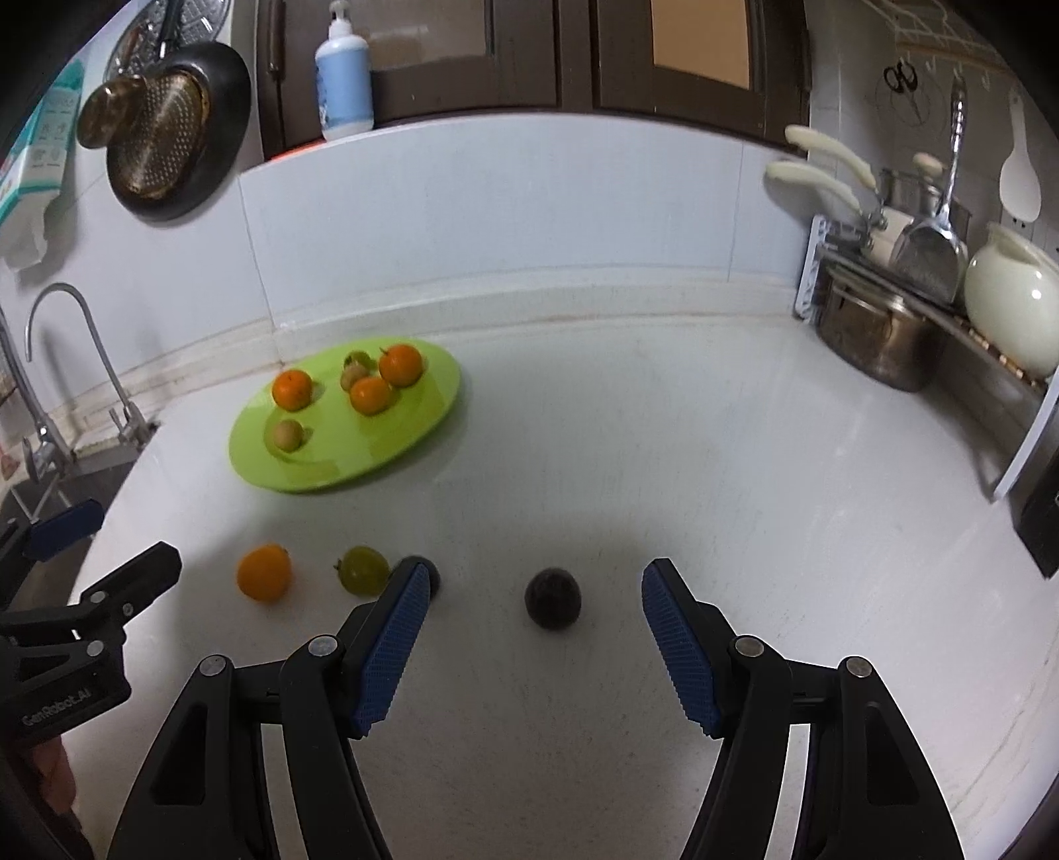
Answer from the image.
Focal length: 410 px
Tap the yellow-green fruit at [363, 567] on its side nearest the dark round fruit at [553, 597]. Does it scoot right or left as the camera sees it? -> Left
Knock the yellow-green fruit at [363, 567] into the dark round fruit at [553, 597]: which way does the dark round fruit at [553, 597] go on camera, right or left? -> Right
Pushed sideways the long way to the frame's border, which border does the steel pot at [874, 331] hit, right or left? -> Left
